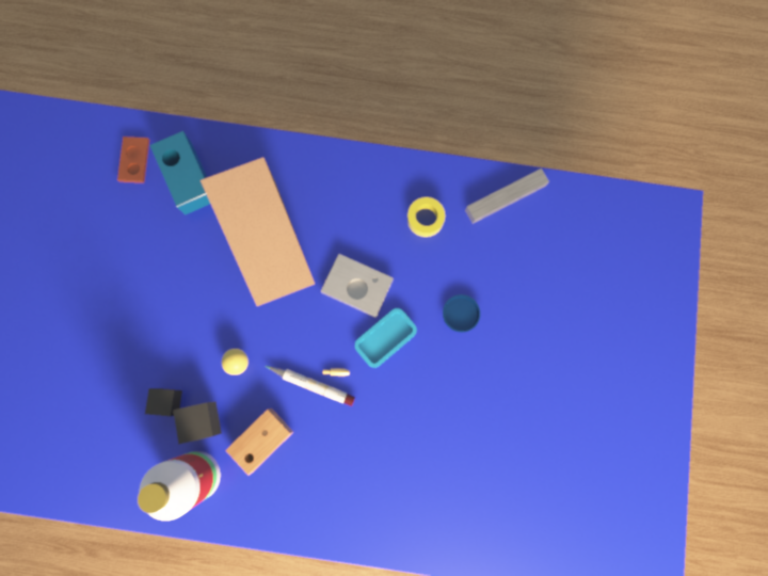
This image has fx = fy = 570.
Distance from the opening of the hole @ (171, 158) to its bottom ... 33 mm
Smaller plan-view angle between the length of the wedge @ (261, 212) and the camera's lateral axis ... 68°
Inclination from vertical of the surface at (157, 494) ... 89°
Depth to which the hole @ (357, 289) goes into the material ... 14 mm
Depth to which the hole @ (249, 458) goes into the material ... 21 mm
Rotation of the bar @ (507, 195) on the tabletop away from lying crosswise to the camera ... 28°
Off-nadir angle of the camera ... 10°
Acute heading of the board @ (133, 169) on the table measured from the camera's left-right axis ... 87°
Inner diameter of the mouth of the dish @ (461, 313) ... 48 mm
